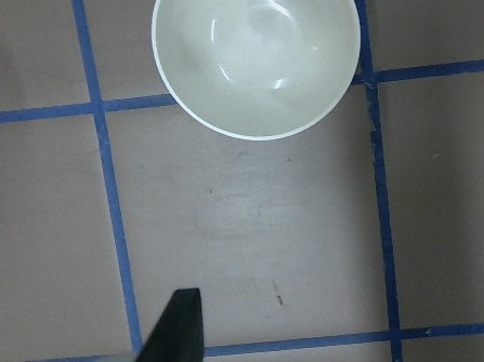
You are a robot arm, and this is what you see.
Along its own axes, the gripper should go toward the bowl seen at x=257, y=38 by 63 millimeters left and 93 millimeters up.
